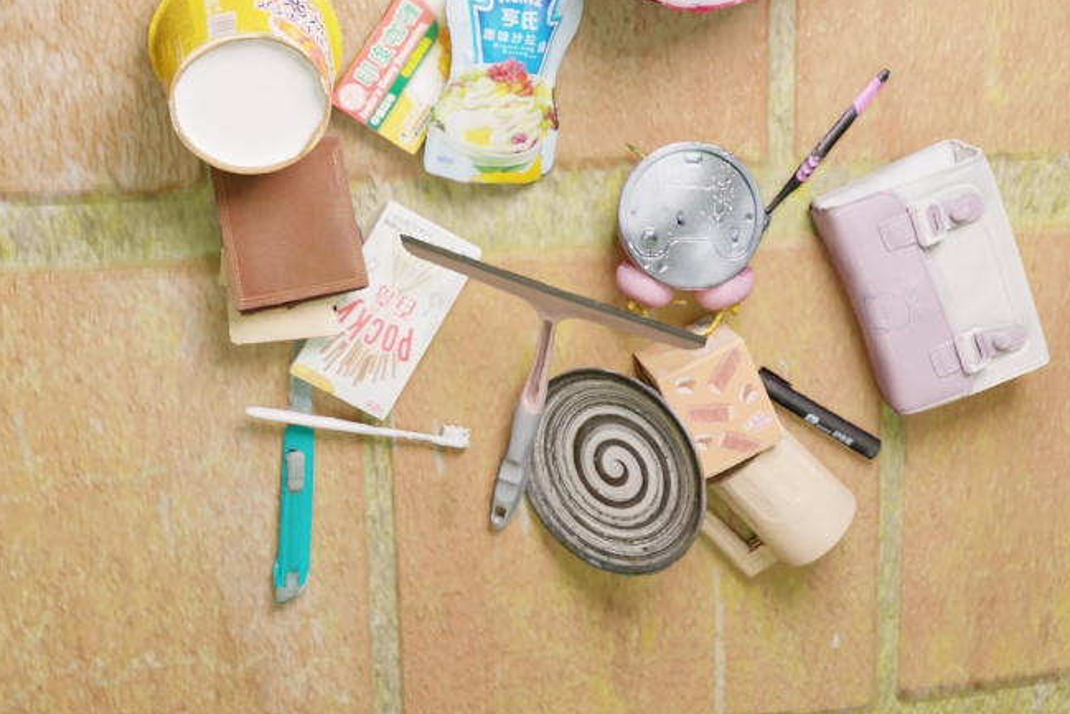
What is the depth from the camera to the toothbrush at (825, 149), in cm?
125.7
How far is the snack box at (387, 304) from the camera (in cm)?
119.5
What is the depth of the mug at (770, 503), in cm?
127.9
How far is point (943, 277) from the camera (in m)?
1.214
